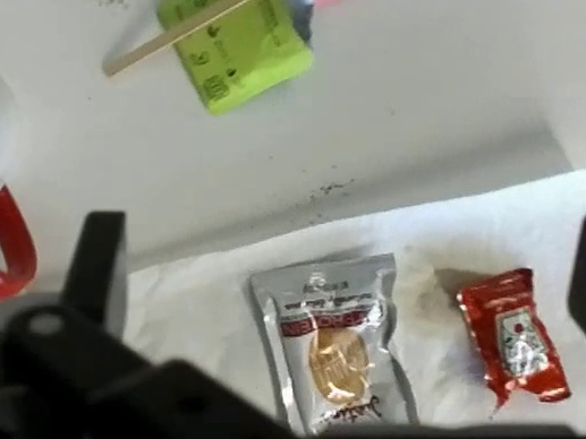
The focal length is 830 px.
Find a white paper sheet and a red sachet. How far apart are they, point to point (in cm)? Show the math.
White paper sheet: pixel (504, 230), depth ≈ 40.2 cm
Red sachet: pixel (504, 326), depth ≈ 39.9 cm
Offset across the image ≈ 4.6 cm
Depth offset = 40.2 - 39.9 = 0.3 cm
Straight-line distance = √(offset across the image² + depth offset²) = √(4.6² + 0.3²) = 4.6 cm
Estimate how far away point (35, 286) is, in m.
0.427
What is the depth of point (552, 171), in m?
0.400
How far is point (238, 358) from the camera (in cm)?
42.3
